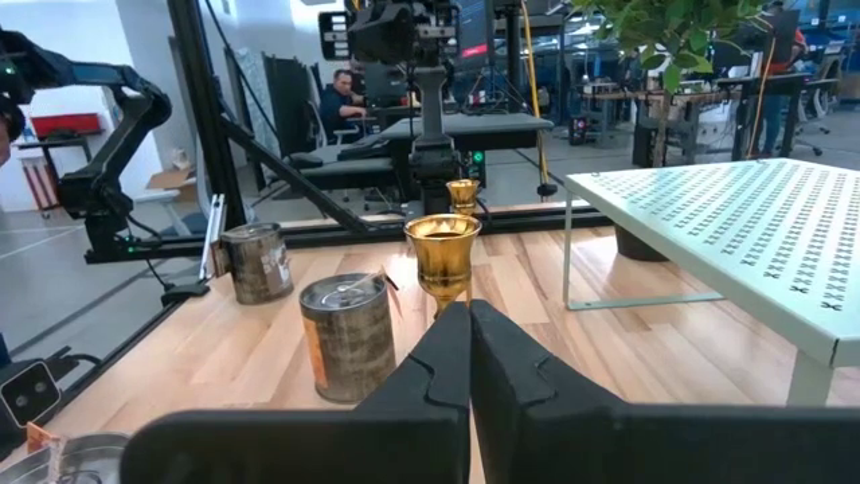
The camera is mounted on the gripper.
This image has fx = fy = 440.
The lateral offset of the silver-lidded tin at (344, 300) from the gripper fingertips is eight centimetres to the left.
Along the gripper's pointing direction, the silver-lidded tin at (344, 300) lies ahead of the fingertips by twenty-two centimetres.
